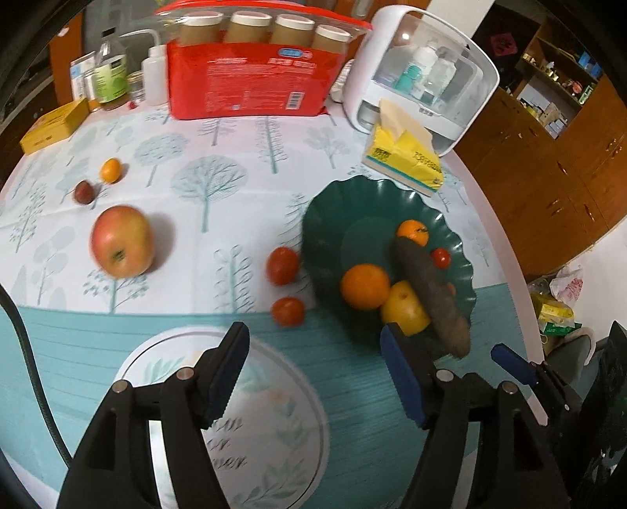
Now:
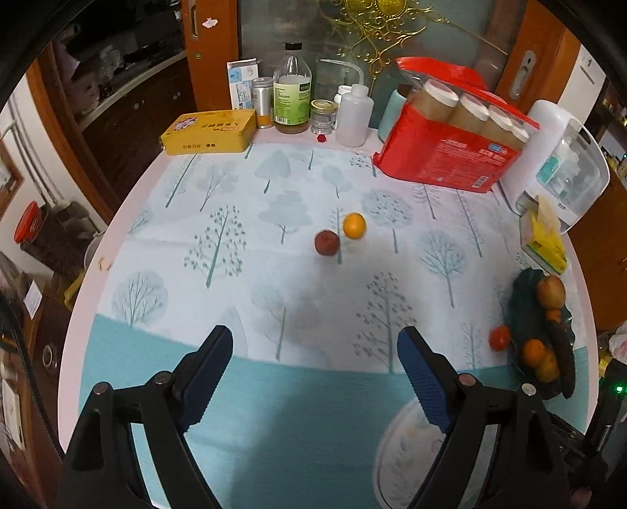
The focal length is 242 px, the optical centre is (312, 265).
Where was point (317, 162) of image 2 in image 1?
[118, 127]
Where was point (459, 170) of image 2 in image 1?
[254, 91]
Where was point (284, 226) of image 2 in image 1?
[67, 189]
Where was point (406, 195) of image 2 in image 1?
[189, 132]
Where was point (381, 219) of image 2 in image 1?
[147, 159]
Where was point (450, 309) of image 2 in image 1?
[199, 235]
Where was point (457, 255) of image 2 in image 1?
[233, 175]
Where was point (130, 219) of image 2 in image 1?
out of view
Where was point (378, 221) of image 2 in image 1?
[144, 162]
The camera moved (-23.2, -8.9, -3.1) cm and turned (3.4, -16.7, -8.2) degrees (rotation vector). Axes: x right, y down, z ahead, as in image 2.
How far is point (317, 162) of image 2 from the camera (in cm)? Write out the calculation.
In image 1: (118, 127)
Lens distortion: too large to triangulate
Depth: about 40.7 cm
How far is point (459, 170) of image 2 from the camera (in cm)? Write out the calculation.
In image 1: (254, 91)
Lens distortion: too large to triangulate
Depth: about 36.0 cm
